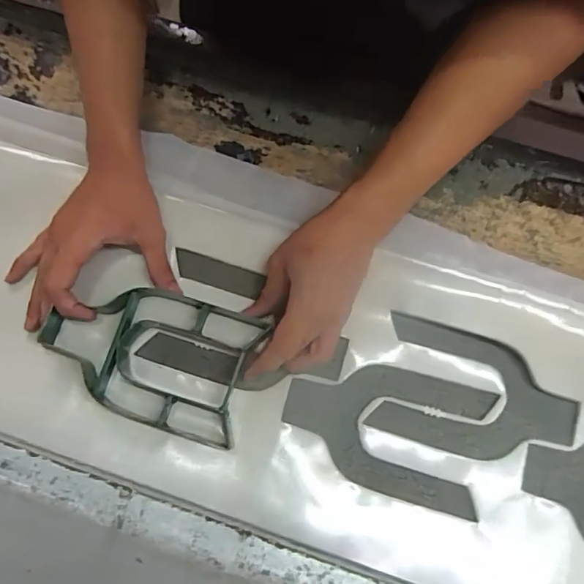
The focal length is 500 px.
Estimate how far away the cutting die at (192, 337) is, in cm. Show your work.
Edge pixels: (46, 319), (236, 385)
Physical span ≈ 16.8 cm
Apparent span = √((236 - 46)² + (385 - 319)²) = 201 px
Distance from the camera = focal length × physical span / apparent span = 500 × 16.8 / 201 = 41.8 cm
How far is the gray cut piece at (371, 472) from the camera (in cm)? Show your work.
Edge pixels: (292, 381), (475, 519)
Physical span ≈ 19.4 cm
Apparent span = √((475 - 292)² + (519 - 381)²) = 229 px
Distance from the camera = focal length × physical span / apparent span = 500 × 19.4 / 229 = 42.4 cm
